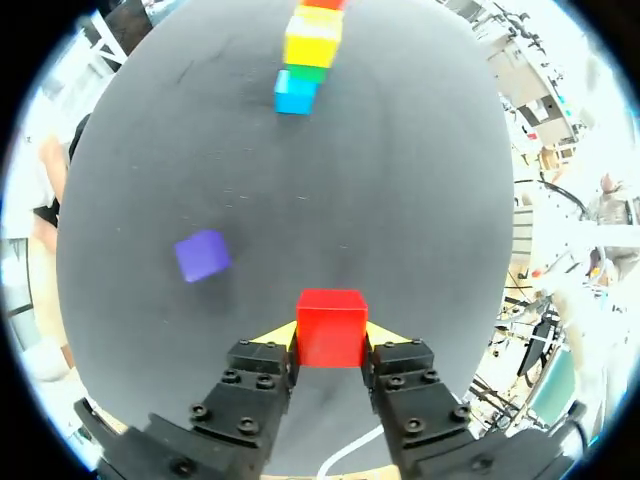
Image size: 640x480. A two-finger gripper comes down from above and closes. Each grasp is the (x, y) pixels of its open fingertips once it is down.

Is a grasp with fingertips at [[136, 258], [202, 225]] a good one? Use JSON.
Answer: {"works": false, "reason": "finger_hits_object"}

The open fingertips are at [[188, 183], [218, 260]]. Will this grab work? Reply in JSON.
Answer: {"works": false, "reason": "finger_hits_object"}

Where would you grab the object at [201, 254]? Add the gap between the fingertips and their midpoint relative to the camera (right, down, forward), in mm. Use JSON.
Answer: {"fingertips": [[170, 269], [253, 235]], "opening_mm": 82, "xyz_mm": [-97, 7, 148]}

